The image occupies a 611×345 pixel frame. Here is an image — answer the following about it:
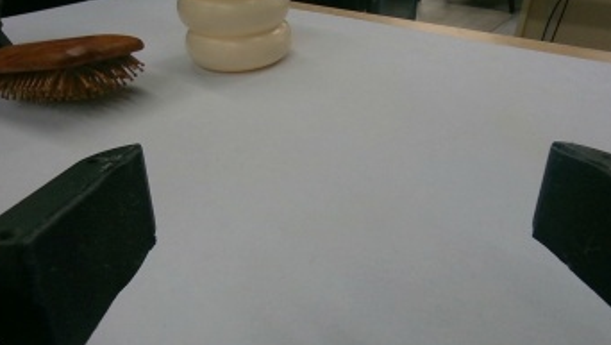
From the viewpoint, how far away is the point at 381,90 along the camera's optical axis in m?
0.316

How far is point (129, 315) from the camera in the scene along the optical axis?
0.518ft

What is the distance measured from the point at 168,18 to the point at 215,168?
14.91 inches

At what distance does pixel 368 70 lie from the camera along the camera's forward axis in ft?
1.148

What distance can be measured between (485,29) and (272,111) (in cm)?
283.0

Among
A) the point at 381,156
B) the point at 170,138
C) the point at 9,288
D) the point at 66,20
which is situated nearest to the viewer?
the point at 9,288

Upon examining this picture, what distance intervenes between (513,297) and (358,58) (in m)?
0.277

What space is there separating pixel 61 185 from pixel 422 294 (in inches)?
5.32

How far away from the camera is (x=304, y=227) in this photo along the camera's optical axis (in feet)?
0.633

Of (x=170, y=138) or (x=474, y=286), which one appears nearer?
(x=474, y=286)

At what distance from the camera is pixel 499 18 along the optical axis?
2.833 meters

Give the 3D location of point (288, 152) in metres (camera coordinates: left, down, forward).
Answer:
(0.011, -0.013, 0.248)

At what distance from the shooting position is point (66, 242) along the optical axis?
6.3 cm

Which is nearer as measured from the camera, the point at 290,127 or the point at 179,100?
the point at 290,127

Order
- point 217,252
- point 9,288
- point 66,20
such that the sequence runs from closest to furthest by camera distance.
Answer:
point 9,288 → point 217,252 → point 66,20

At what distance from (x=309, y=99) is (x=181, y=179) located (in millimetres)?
126

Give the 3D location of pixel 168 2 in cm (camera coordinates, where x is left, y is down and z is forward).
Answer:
(21.3, -26.6, 60.5)

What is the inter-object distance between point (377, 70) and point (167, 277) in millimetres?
258

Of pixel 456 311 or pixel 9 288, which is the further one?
pixel 456 311

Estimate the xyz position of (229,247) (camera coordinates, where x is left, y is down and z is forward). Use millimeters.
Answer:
(36, 35, 185)

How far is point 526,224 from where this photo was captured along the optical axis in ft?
0.605

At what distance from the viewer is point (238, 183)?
0.737 ft

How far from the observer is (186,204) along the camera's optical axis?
21.2 centimetres
